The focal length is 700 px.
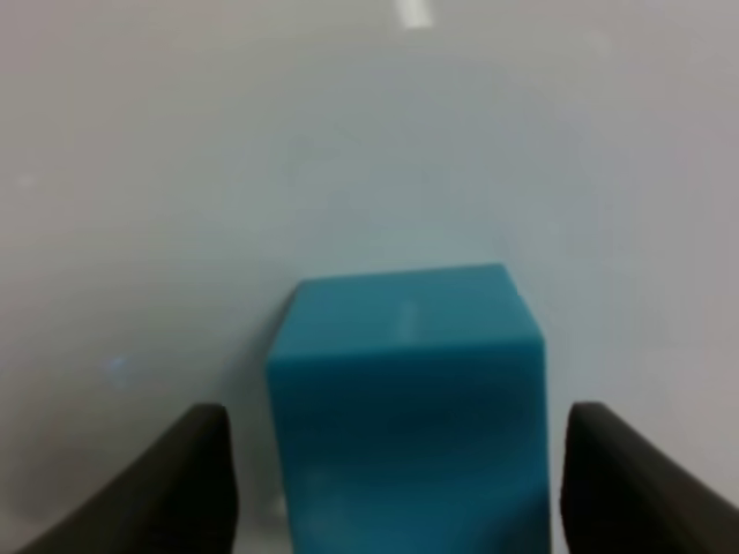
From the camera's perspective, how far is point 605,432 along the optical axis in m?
0.104

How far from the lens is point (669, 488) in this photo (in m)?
0.089

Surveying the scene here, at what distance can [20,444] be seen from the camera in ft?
0.528

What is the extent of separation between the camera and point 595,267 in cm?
14.4

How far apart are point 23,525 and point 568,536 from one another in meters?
0.127

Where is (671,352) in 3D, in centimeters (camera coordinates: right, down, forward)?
(6.2, 1.6, 14.8)

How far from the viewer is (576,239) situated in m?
0.142

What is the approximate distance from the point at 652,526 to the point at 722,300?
0.238 feet

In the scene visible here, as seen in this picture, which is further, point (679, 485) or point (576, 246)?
point (576, 246)

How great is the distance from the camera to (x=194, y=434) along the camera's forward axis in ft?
0.341

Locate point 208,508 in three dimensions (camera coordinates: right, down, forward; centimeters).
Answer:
(-2.4, 3.4, 10.4)

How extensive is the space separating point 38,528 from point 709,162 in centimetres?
16.7

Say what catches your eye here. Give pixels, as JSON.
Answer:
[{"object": "loose blue cube", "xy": [404, 394]}]

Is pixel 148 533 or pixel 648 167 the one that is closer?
pixel 148 533

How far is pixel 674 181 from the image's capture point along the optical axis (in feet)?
0.451

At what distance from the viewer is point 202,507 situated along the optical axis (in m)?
0.101

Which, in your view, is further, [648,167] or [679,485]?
[648,167]

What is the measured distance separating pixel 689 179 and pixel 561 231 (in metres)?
0.026
